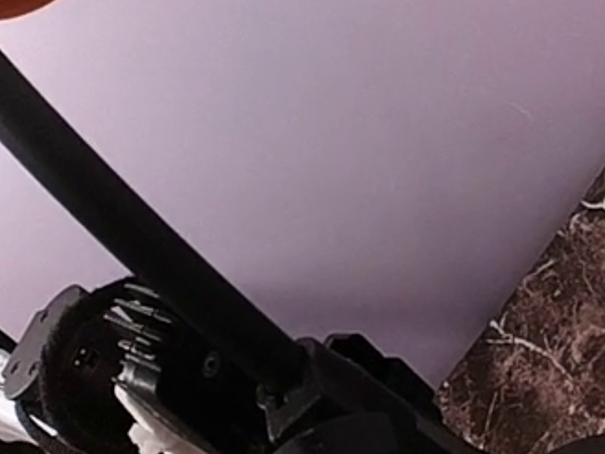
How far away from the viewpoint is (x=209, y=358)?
159 millimetres

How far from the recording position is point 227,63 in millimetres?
605

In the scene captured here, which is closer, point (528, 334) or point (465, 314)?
point (528, 334)

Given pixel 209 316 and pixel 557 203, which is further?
pixel 557 203

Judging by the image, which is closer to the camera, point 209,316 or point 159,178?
point 209,316

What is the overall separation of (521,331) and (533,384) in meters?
0.07

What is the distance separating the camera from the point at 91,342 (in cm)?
22.4

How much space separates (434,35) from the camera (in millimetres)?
614

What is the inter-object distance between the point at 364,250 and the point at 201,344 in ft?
1.71

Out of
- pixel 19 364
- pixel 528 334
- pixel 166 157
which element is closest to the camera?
pixel 19 364

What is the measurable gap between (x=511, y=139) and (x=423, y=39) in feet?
0.48

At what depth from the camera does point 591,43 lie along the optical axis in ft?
2.06

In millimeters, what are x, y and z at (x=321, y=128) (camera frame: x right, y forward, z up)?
(19, 630, 99)

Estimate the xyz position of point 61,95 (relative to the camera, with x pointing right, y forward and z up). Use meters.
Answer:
(-0.244, 0.597, 0.128)

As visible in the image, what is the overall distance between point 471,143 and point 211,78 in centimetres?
27.8

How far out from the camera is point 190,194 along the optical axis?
63.6 centimetres

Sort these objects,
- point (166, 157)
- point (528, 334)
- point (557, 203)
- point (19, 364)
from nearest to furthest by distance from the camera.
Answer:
point (19, 364) < point (528, 334) < point (166, 157) < point (557, 203)

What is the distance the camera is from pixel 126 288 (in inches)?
6.40

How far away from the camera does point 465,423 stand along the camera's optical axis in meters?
0.59

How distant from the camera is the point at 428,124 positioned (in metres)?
0.64

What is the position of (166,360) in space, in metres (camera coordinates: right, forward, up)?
(-0.032, 0.145, -0.031)

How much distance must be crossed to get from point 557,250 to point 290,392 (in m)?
0.56

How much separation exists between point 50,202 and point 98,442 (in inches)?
17.96
